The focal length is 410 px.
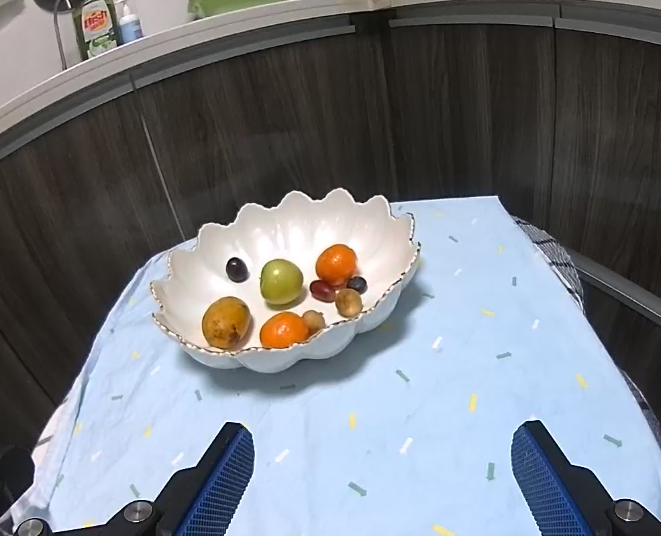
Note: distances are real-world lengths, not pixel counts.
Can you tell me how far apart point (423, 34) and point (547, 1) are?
252 mm

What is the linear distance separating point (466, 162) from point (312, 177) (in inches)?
11.11

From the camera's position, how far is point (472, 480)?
0.789 feet

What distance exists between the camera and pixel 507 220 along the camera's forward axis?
1.641 feet

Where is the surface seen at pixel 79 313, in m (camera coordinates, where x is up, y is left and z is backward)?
(-0.066, 0.449, -0.635)

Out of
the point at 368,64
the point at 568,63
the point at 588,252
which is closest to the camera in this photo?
the point at 568,63

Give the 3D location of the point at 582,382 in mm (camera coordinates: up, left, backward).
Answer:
(-89, -202, -279)

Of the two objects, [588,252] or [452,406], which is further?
[588,252]

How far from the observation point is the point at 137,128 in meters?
0.575

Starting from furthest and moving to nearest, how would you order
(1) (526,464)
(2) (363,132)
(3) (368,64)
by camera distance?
1. (2) (363,132)
2. (3) (368,64)
3. (1) (526,464)

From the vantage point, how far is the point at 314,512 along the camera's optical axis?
0.812ft

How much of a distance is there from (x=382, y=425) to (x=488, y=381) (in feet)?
0.311

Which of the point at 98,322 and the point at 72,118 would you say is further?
the point at 98,322

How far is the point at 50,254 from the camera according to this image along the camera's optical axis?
57.2cm

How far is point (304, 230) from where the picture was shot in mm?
523

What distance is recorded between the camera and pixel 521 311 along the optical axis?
366mm

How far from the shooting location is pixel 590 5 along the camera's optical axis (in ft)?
1.066

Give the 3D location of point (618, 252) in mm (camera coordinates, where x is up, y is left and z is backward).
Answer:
(29, -364, -436)

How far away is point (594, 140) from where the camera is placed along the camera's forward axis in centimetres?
40.8

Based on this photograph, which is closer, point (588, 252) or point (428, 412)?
point (428, 412)

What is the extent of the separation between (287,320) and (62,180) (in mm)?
466

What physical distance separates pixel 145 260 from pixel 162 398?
1.205 ft

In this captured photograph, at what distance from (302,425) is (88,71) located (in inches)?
22.06
